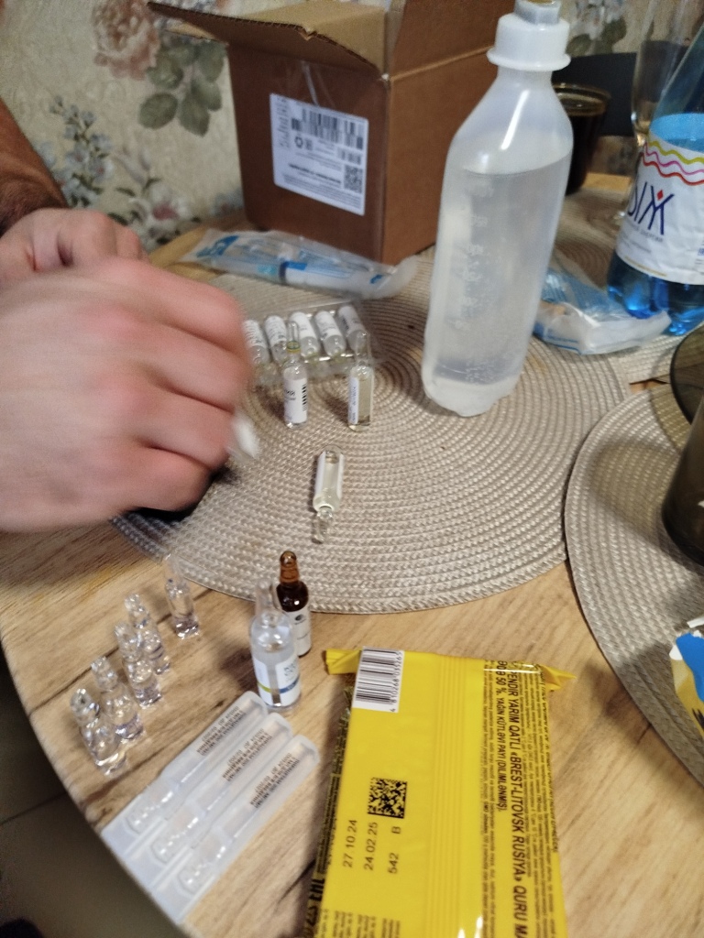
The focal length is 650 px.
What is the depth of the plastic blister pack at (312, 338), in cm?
49.5
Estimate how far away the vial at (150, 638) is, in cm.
28.5
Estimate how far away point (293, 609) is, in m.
0.28
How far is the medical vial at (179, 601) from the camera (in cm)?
30.0
